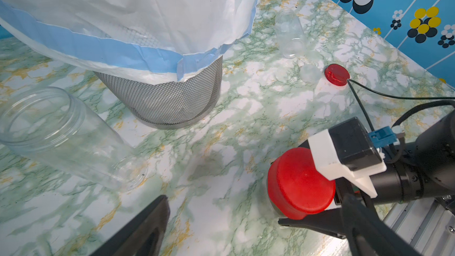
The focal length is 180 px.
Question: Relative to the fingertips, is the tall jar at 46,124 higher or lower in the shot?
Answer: higher

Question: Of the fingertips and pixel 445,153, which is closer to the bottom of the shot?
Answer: the fingertips

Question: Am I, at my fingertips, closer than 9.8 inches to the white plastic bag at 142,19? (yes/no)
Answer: yes

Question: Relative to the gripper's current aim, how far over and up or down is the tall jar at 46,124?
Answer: left by 6.6 inches and up by 0.4 inches

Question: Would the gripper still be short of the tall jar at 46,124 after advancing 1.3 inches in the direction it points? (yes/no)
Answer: yes

